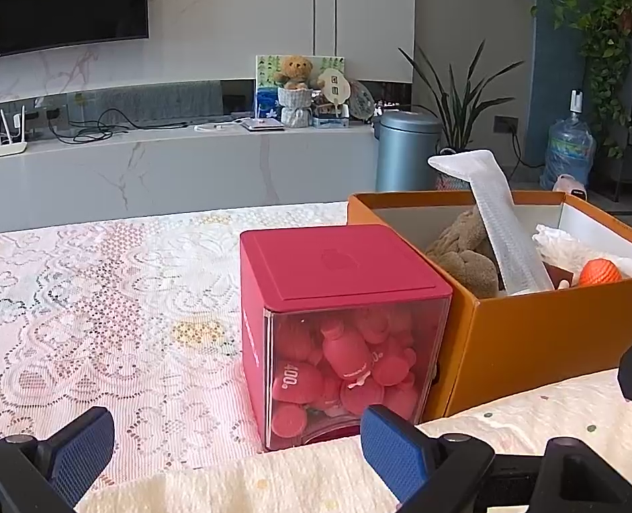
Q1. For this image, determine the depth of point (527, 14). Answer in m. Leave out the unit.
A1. 2.248

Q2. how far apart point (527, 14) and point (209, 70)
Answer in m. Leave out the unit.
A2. 1.669

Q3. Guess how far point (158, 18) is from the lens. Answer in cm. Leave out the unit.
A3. 176.2

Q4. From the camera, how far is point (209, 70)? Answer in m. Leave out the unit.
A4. 1.928

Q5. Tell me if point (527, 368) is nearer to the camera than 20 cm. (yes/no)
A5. no

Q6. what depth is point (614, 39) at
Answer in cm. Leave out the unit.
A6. 222.9

